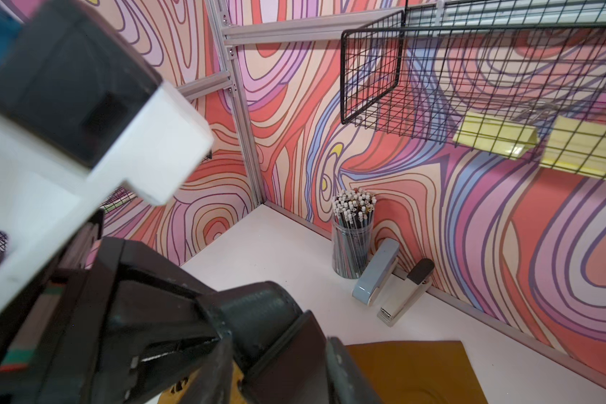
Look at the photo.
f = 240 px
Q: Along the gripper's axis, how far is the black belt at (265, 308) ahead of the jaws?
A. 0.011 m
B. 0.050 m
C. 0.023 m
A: C.
